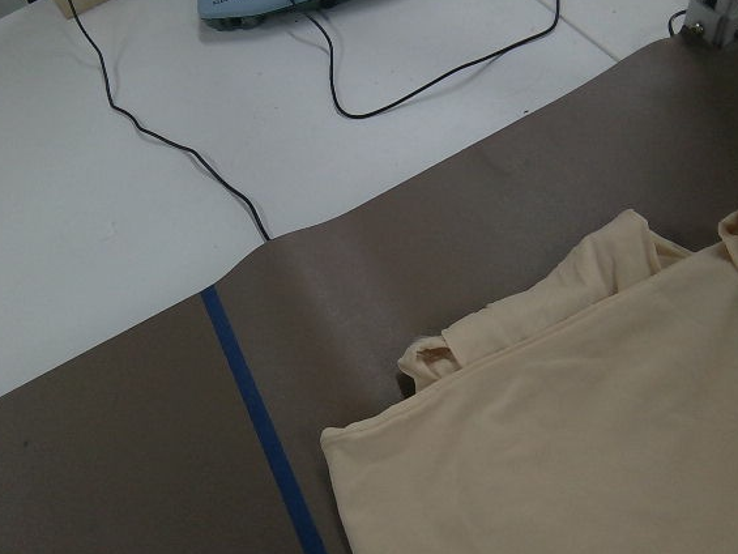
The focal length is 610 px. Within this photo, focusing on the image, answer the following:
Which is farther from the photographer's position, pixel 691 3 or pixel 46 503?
pixel 691 3

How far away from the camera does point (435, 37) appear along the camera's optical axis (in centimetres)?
63.3

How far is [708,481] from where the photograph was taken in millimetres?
276

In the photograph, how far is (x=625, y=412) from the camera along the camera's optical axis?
300 millimetres

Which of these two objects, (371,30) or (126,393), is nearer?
(126,393)

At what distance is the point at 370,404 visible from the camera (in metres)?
0.33

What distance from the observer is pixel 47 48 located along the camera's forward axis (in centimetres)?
77.0

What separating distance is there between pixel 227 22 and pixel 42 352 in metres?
0.43

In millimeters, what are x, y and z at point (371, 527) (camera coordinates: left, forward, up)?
(-1, 286, -118)

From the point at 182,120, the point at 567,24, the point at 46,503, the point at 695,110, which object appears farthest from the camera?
the point at 182,120

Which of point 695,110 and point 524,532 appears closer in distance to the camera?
point 524,532

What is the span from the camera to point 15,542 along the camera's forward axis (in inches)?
12.80

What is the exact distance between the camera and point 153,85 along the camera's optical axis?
27.01 inches

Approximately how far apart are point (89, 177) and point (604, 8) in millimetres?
548

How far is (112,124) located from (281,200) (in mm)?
247

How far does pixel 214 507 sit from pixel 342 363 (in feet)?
0.33

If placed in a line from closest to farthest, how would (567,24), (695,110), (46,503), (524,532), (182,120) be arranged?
1. (524,532)
2. (46,503)
3. (695,110)
4. (567,24)
5. (182,120)

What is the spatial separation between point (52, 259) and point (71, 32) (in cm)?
37.5

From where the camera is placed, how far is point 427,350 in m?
0.32

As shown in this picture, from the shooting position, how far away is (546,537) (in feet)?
0.90

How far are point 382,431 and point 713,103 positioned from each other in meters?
0.29

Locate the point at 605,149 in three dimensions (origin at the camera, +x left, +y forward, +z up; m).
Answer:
(-0.148, 0.384, 0.080)

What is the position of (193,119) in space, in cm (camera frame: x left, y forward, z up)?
(18.6, 64.2, 16.7)
